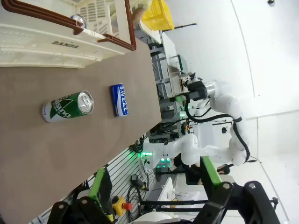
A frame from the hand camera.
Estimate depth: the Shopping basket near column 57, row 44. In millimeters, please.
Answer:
267 mm
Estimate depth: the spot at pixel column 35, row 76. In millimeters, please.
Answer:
351 mm
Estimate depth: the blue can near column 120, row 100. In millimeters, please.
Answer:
667 mm
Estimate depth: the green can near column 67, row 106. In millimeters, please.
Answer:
326 mm
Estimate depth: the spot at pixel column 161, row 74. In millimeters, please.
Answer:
4242 mm
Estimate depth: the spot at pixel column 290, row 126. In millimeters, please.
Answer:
3840 mm
